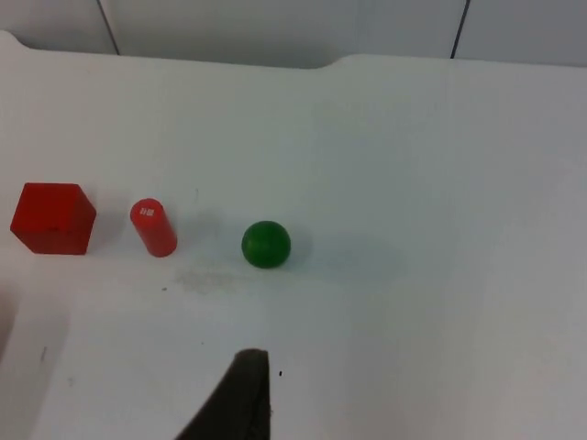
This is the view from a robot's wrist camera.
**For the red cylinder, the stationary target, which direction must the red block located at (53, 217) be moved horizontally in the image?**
right

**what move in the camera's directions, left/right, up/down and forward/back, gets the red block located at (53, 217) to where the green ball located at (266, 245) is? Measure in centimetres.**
18.6 right / 2.4 down / 0.1 back

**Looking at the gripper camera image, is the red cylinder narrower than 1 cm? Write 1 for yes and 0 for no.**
0

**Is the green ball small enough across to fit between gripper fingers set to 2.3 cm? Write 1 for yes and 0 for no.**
0

